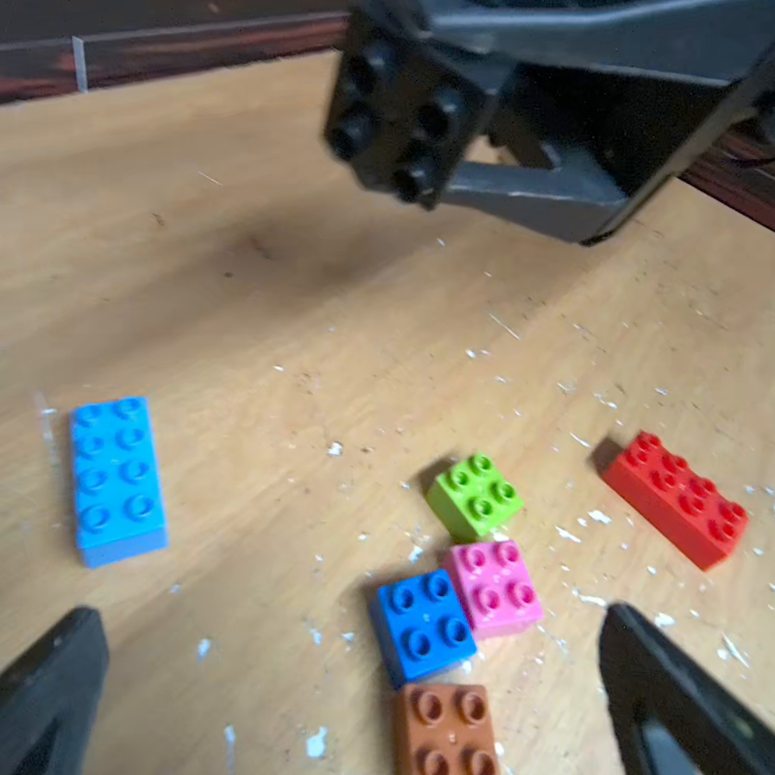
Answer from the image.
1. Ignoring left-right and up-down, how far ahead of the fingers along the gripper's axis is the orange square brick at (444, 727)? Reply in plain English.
4.3 centimetres from the fingertips.
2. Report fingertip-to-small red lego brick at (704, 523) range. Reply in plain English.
Close to 25.1 centimetres.
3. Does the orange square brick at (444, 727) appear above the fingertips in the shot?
No.
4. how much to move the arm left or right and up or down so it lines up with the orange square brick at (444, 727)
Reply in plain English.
Shift it 3.7 centimetres right and 11.1 centimetres down.
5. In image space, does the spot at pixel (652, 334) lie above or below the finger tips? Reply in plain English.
The spot at pixel (652, 334) appears above the finger tips in the image.
